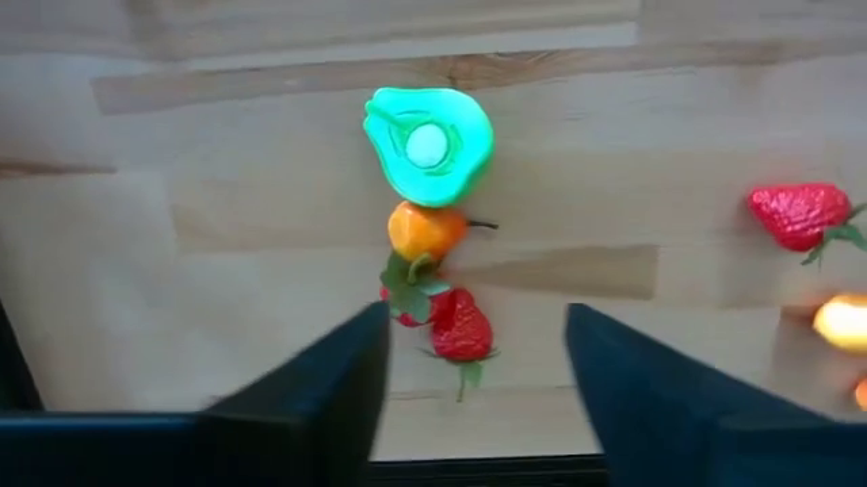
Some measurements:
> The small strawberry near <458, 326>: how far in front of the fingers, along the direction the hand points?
The remaining forward travel before the fingers are even with the small strawberry near <458, 326> is 8.9 cm.
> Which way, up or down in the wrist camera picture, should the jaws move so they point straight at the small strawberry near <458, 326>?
Pointing the TCP at the small strawberry near <458, 326> means moving it in the image down.
